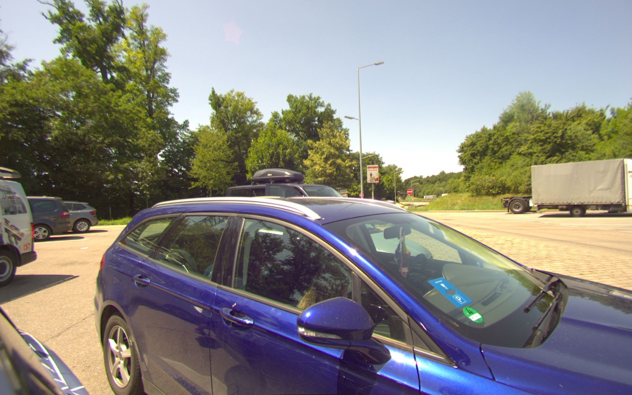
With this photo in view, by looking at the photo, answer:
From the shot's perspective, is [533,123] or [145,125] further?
[533,123]

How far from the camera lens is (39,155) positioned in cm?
2385

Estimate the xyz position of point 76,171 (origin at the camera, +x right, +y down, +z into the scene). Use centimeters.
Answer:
(-1721, -174, 2405)

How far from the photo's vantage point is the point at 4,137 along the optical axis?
20579 mm

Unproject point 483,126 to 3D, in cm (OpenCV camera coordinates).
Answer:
(2523, -1001, 4810)

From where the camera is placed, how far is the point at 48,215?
12.9 metres

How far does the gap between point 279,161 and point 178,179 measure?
15859 millimetres

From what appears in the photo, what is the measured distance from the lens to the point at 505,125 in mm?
49064

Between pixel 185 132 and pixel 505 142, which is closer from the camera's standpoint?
pixel 185 132

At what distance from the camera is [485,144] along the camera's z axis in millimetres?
46176

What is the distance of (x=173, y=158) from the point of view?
126 feet

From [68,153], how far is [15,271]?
2280 centimetres

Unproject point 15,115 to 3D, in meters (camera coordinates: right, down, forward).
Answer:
(-19.76, -5.27, 21.96)

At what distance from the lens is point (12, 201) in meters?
6.21

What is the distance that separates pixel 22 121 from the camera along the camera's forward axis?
73.7ft

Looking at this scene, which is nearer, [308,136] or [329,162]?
[329,162]

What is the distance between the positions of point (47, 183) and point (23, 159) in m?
3.27

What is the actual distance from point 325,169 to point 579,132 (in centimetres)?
3143

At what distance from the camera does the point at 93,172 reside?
24.3m

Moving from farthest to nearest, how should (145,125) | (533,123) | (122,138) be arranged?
(533,123) → (145,125) → (122,138)

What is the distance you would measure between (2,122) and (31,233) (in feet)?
67.4

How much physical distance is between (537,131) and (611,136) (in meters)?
7.37

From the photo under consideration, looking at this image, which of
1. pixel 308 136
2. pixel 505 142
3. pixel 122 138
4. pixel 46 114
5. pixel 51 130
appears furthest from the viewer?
pixel 308 136
